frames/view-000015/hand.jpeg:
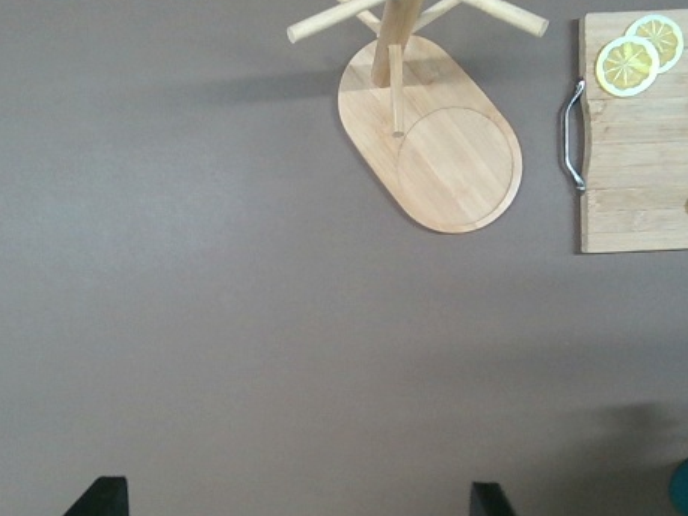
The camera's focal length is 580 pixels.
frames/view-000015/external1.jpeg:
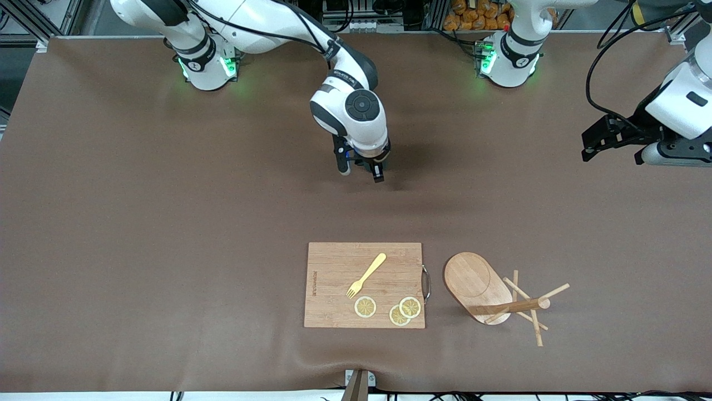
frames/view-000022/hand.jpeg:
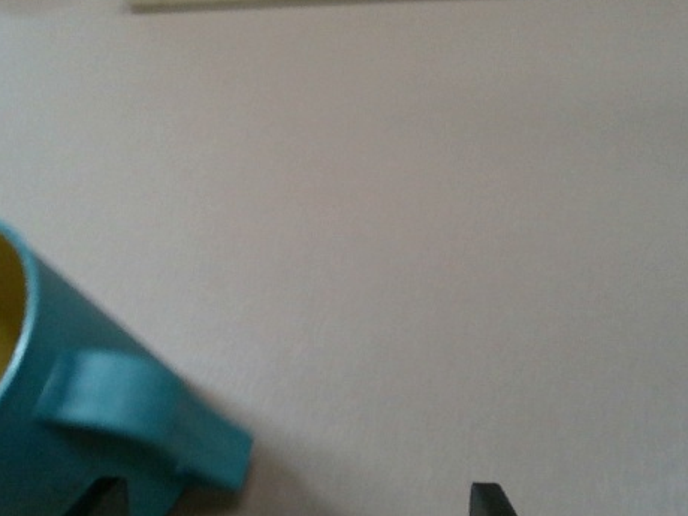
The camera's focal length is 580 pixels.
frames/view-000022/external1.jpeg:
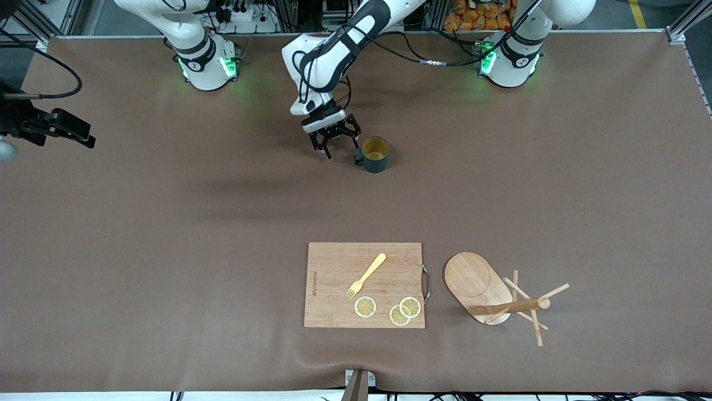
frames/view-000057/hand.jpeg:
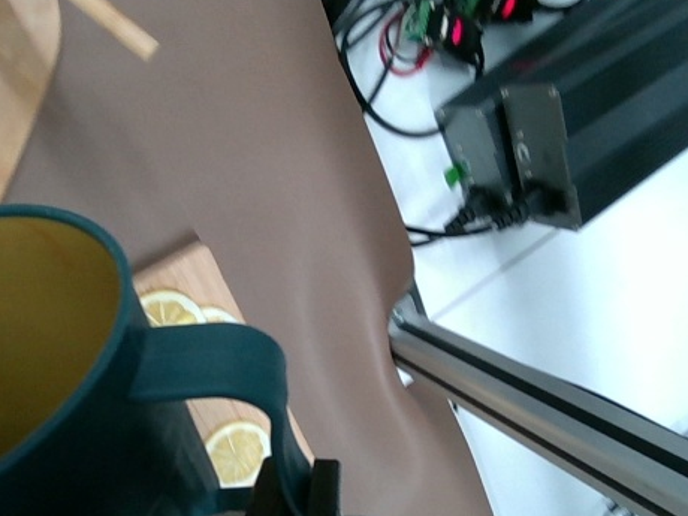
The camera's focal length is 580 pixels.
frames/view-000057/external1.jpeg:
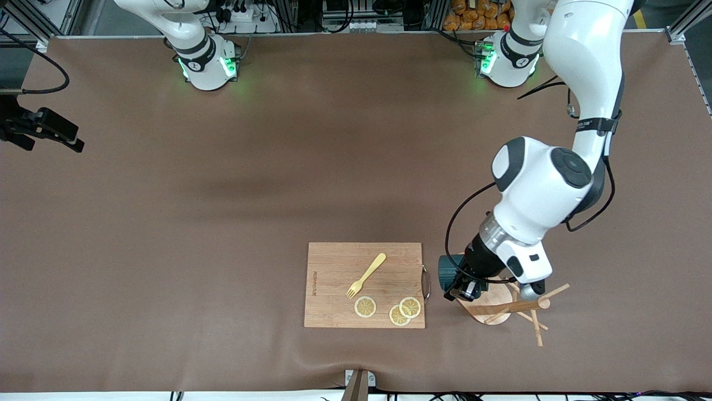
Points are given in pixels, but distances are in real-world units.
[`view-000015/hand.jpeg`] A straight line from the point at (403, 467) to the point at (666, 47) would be 0.509 m long.
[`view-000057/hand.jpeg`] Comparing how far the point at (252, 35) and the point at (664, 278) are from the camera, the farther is the point at (664, 278).
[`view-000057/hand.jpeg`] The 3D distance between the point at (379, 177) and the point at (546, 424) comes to 0.229 m.
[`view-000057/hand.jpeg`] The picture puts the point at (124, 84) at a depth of 0.372 m.
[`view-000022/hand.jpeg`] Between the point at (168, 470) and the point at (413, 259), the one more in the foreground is the point at (168, 470).
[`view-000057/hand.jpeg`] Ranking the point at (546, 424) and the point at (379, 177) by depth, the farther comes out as the point at (379, 177).
